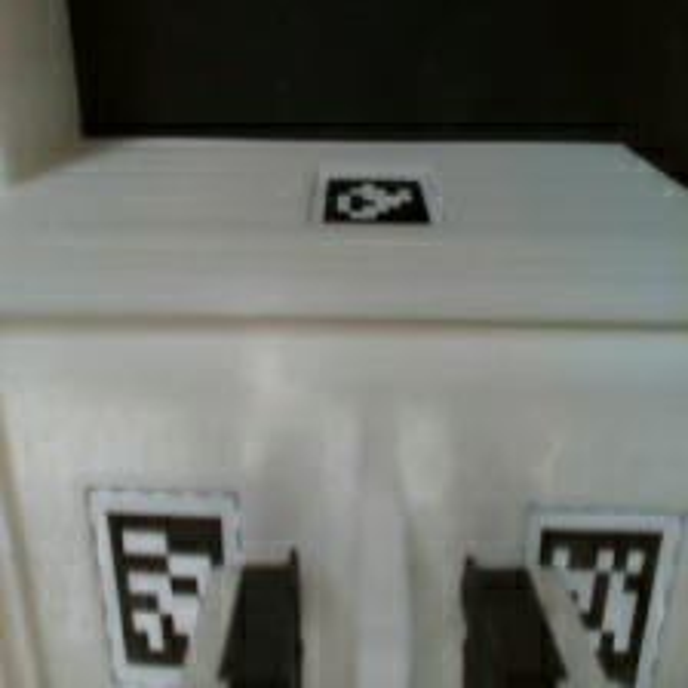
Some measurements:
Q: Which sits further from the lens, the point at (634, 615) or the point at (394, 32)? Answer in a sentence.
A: The farther one is the point at (394, 32).
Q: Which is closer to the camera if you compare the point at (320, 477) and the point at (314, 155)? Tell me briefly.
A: Should be the point at (320, 477).
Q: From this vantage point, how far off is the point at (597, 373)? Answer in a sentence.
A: I'd estimate 2.9 inches.
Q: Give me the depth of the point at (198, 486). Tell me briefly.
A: Roughly 3.1 inches from the viewpoint.
